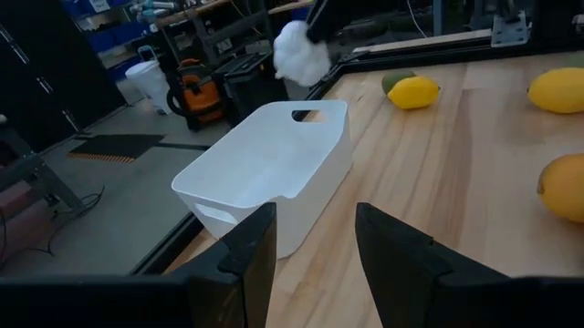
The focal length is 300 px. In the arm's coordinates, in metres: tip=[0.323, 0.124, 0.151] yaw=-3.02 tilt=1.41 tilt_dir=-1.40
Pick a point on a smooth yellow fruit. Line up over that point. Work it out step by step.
Smooth yellow fruit: pixel (560, 186)
Spot straight below the gripper: below the image
Gap right in the image ≈ 0.169 m
Gap up in the image ≈ 0.097 m
Image right, in the arm's axes = (cos(yaw), sin(yaw)) = (cos(-3.02), sin(-3.02)) = (-0.993, -0.121)
Image up, in the arm's axes = (-sin(yaw), cos(yaw)) = (0.121, -0.993)
Move = gap right × image right + gap up × image up = 0.169 × (-0.993, -0.121) + 0.097 × (0.121, -0.993) = (-0.156, -0.117) m
Target = tip + move = (0.323, 0.124) + (-0.156, -0.117) = (0.167, 0.007) m
Length of the move = √((-0.156)² + (-0.117)²) = 0.195 m
Lined up to begin with (within 0.02 m)? 0.195 ≥ 0.02, so no
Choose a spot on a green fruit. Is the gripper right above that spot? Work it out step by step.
Green fruit: pixel (392, 77)
Spot straight below the gripper: below the image
Gap right in the image ≈ 0.133 m
Gap up in the image ≈ 0.406 m
Image right, in the arm's axes = (cos(yaw), sin(yaw)) = (cos(-3.02), sin(-3.02)) = (-0.993, -0.121)
Image up, in the arm's axes = (-sin(yaw), cos(yaw)) = (0.121, -0.993)
Move = gap right × image right + gap up × image up = 0.133 × (-0.993, -0.121) + 0.406 × (0.121, -0.993) = (-0.083, -0.419) m
Target = tip + move = (0.323, 0.124) + (-0.083, -0.419) = (0.240, -0.295) m
Length of the move = √((-0.083)² + (-0.419)²) = 0.427 m
Lined up (within 0.02 m)? 0.427 ≥ 0.02, so no
